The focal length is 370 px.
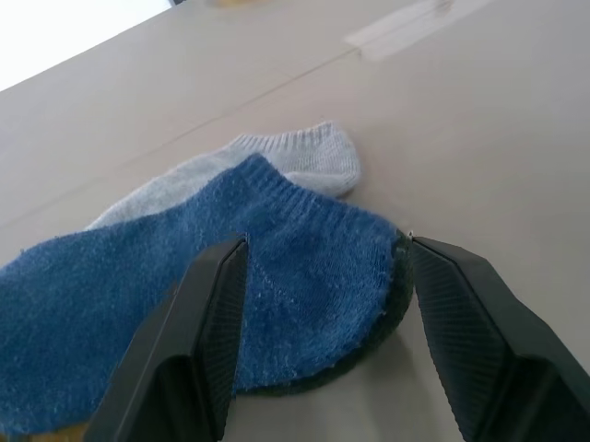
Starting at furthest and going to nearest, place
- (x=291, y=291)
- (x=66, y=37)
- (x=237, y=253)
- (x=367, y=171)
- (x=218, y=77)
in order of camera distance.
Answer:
(x=66, y=37) → (x=218, y=77) → (x=367, y=171) → (x=291, y=291) → (x=237, y=253)

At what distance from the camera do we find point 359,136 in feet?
0.652

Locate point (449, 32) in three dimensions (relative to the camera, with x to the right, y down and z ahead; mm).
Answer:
(103, -128, 239)

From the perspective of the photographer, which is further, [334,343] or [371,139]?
[371,139]

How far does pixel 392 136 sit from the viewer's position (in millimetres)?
189

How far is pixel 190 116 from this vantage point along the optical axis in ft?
0.941

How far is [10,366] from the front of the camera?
129 mm

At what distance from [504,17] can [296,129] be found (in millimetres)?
153

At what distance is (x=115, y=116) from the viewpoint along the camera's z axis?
0.344 m

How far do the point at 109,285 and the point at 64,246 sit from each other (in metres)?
0.035

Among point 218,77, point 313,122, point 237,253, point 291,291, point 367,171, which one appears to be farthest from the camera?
point 218,77

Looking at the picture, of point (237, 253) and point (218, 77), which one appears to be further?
point (218, 77)

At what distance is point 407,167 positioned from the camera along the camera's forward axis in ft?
0.559

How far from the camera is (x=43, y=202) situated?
0.906 ft

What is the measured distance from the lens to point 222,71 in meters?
0.328

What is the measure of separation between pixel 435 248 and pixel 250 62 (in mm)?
283

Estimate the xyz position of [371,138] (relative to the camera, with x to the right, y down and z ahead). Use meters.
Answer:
(0.041, -0.046, 0.194)

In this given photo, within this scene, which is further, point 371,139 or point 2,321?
point 371,139

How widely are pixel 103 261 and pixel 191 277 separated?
101mm

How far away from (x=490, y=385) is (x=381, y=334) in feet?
0.162

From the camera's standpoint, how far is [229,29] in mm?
404

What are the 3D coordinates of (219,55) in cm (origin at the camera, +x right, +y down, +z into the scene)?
(-7.5, -16.8, 35.8)

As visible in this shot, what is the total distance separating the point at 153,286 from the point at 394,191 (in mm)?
109
